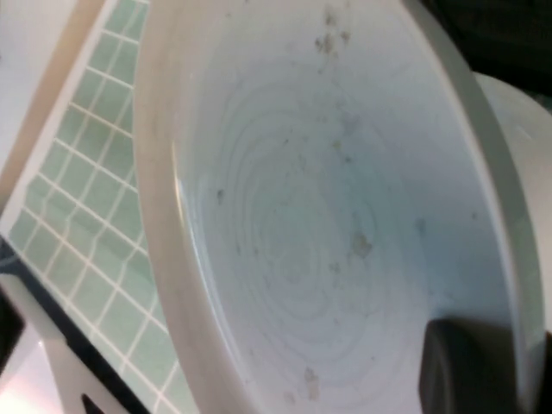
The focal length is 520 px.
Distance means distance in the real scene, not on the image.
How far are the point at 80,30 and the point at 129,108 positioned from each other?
0.127 metres

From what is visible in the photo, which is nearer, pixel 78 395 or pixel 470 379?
pixel 470 379

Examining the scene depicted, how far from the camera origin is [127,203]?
1.444 feet

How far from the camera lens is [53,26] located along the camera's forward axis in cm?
54.9

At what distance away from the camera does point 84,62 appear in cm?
51.0

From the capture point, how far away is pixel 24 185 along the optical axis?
1.742 feet

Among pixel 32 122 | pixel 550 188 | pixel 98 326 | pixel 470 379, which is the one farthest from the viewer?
pixel 32 122

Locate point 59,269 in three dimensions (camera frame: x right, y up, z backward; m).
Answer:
(-0.189, -0.051, -0.473)

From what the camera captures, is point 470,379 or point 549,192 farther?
point 549,192

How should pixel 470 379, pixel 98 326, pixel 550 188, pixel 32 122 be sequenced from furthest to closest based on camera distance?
pixel 32 122 > pixel 98 326 > pixel 550 188 > pixel 470 379

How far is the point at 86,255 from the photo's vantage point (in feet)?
1.495

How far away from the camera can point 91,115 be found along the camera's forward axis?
490 mm

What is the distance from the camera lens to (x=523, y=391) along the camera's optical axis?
96 millimetres

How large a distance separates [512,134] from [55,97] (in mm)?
434

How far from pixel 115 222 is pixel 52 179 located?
4.23 inches

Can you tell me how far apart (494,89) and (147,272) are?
0.276m

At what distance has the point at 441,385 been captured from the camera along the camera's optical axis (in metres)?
0.092

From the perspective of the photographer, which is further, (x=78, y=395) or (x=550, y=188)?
(x=78, y=395)

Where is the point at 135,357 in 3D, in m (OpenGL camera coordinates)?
(-0.101, -0.110, -0.399)

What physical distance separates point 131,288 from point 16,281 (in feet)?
0.515

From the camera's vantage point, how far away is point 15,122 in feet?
1.826

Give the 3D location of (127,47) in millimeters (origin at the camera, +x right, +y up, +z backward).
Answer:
(-129, 151, -478)

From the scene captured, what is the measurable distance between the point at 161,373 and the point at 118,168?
0.180m
